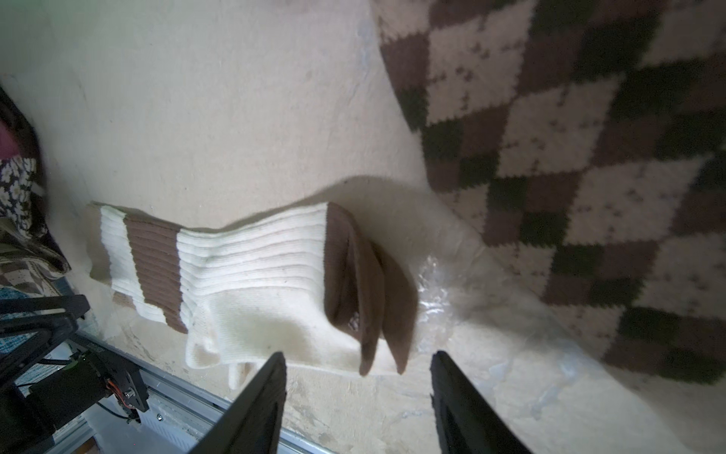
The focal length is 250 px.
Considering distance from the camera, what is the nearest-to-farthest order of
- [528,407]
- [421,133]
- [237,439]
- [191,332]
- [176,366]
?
[237,439], [421,133], [528,407], [191,332], [176,366]

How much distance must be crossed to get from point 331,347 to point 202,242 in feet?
0.367

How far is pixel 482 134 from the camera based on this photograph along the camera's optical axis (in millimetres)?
77

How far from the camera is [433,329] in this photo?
0.120 meters

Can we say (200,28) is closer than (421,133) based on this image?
No

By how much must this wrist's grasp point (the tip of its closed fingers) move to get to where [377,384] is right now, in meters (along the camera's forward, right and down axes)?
(0.052, 0.010, 0.035)

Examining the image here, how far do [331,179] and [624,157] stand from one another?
0.098 m

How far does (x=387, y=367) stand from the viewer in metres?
0.139

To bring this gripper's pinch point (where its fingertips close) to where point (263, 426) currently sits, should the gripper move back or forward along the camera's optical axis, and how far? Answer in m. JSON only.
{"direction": "back", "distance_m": 0.019}

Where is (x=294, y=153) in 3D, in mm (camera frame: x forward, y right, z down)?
(122, -31, -32)

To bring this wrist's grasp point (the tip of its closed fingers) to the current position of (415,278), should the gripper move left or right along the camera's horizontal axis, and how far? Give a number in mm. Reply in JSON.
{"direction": "right", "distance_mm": 25}

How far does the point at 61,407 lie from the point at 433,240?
0.503 m

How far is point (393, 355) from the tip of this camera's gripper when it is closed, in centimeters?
4.1

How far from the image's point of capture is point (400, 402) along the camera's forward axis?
14.4 centimetres

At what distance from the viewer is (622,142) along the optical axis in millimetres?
67

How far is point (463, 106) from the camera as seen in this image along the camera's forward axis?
0.074 m

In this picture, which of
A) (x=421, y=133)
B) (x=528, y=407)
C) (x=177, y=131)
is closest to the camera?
(x=421, y=133)

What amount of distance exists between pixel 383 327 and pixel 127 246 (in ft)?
0.785

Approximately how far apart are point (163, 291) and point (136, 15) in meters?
0.186

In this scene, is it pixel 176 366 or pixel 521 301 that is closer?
pixel 521 301

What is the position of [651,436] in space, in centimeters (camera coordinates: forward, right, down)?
(9.5, 10.9, 7.4)

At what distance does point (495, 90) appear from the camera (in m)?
0.070

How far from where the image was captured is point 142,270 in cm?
22.6

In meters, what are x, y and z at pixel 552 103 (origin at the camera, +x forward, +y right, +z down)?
(0.068, 0.052, -0.030)

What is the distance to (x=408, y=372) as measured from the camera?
135 mm

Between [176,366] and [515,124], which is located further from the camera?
[176,366]

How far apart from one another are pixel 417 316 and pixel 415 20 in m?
0.107
